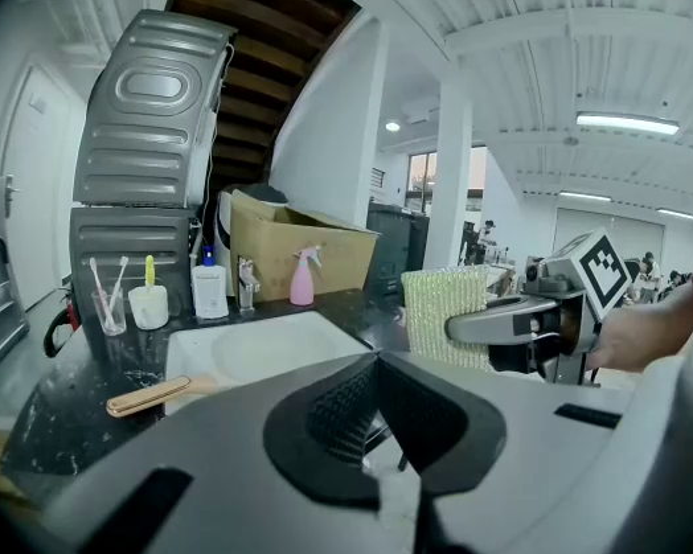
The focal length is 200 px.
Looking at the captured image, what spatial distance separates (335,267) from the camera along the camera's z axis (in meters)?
0.828

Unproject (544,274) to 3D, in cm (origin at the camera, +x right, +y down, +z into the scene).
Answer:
(21.6, 0.2, 16.0)

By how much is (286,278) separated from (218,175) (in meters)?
2.165

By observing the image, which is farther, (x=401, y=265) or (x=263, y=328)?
(x=401, y=265)

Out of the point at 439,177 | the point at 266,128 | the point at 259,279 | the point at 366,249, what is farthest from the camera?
the point at 266,128

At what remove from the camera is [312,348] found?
51.0 cm

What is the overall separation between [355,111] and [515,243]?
5809 mm

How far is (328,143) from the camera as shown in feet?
4.172

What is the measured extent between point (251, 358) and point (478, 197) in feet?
20.750

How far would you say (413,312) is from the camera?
208mm

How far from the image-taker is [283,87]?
134.1cm

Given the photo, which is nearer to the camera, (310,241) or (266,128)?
(310,241)

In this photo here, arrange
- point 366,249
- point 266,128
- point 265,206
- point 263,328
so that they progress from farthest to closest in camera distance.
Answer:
point 266,128
point 265,206
point 366,249
point 263,328

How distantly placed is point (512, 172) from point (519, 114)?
2220 millimetres

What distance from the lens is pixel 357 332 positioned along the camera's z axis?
0.567 metres

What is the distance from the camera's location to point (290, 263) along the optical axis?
27.89 inches

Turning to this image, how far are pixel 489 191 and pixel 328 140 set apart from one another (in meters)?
5.376

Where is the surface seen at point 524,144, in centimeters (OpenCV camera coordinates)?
(276.5, -205.4, 201.5)

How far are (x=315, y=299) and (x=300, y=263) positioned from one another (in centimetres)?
15.8

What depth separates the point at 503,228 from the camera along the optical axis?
173.27 inches

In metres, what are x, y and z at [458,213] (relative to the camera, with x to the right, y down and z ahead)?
(0.915, -0.517, 1.437)

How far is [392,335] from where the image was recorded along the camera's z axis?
0.561m

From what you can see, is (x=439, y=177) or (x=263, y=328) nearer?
(x=263, y=328)
